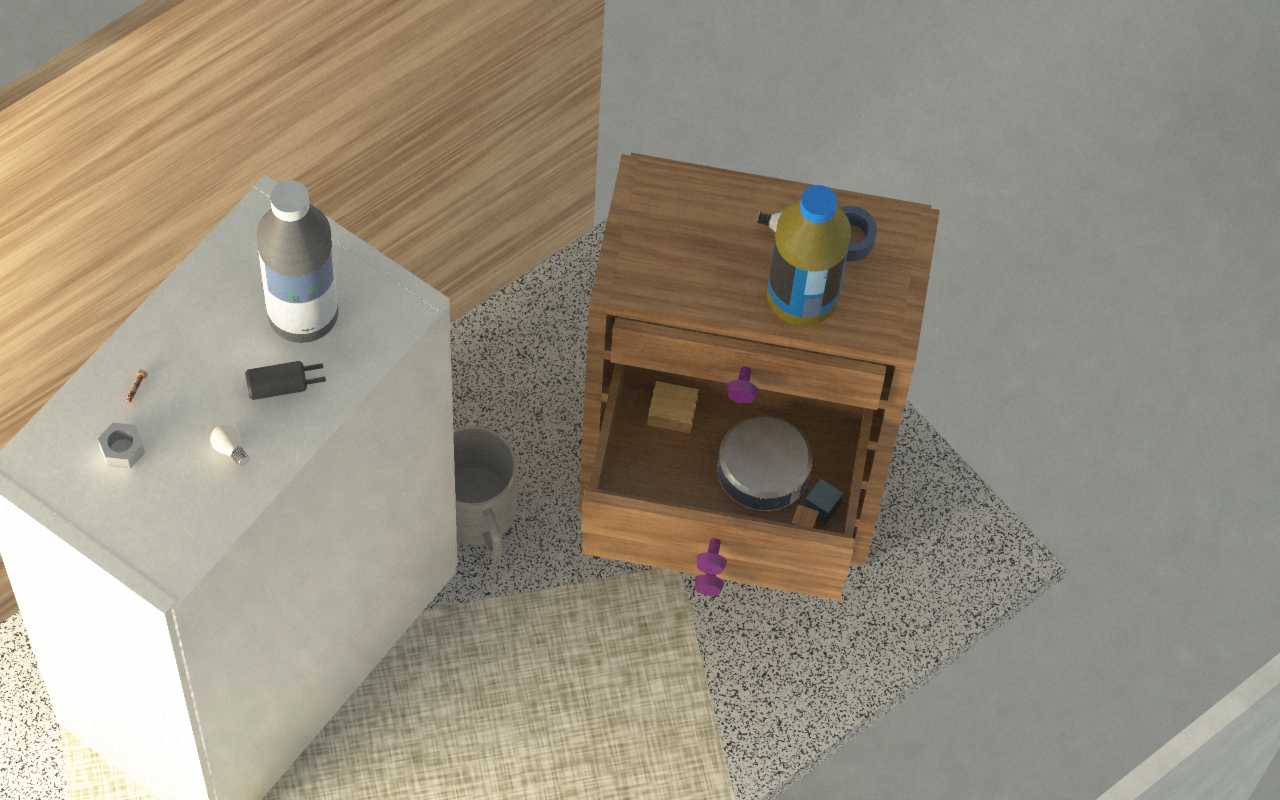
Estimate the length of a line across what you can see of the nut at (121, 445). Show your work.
Physical size ≈ 4.1 cm
Opposite edges: (112, 423), (130, 468)
Apparent size = √((130 − 112)² + (468 − 423)²) = 48 px
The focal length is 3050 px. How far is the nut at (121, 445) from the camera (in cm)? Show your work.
Distance = focal length × physical size ÷ apparent size = 3050 × 4.1 ÷ 48 = 260.5 cm
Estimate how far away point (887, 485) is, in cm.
310.0
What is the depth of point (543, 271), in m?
3.203
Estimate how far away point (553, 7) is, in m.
3.164
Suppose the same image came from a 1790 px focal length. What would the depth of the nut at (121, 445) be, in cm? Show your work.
Distance = focal length × physical size ÷ apparent size = 1790 × 4.1 ÷ 48 = 152.9 cm
